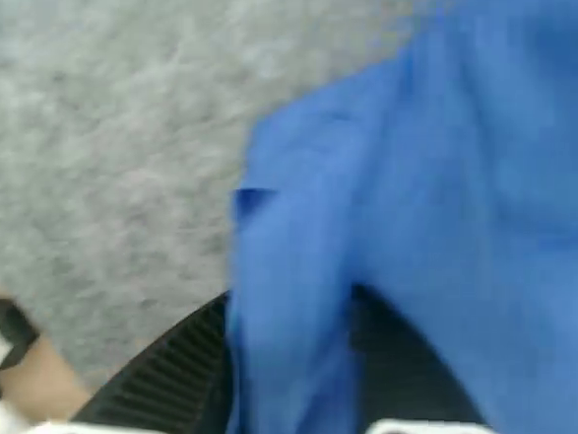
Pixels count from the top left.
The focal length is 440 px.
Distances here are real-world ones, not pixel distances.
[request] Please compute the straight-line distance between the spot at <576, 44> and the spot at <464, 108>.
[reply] 24 millimetres
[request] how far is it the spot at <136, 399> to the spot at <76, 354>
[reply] 54 millimetres
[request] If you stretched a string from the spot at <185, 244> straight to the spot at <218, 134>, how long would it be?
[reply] 30 millimetres
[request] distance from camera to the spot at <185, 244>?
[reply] 113 millimetres
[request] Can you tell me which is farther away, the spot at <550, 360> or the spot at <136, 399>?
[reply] the spot at <550, 360>
